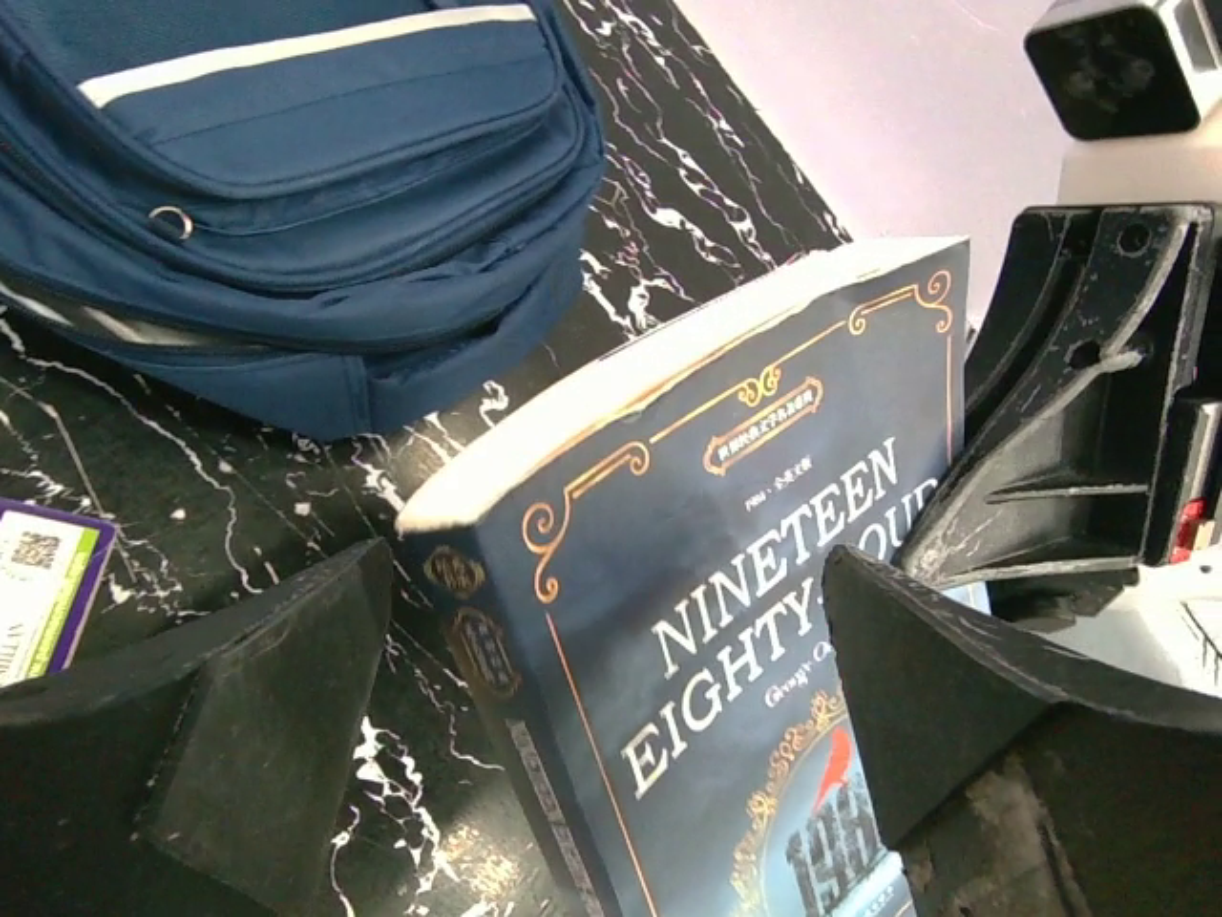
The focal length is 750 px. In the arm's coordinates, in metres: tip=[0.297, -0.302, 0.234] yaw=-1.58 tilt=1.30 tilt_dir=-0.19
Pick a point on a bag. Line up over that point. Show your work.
Bag: at (308, 211)
Going straight down, the gripper lands at: (604, 562)
Error right in the picture ≈ -0.050 m
Error up in the picture ≈ 0.158 m
Picture right, in the arm's axes = (cos(yaw), sin(yaw)) = (cos(-1.58), sin(-1.58)) = (-0.009, -1.000)
Picture up, in the arm's axes = (-sin(yaw), cos(yaw)) = (1.000, -0.009)
Move = error right × picture right + error up × picture up = -0.050 × (-0.009, -1.000) + 0.158 × (1.000, -0.009) = (0.158, 0.049) m
Target = tip + move = (0.297, -0.302) + (0.158, 0.049) = (0.455, -0.253) m
Length of the move = √(0.158² + 0.049²) = 0.165 m
Lined up already (within 0.02 m)? 0.165 ≥ 0.02, so no
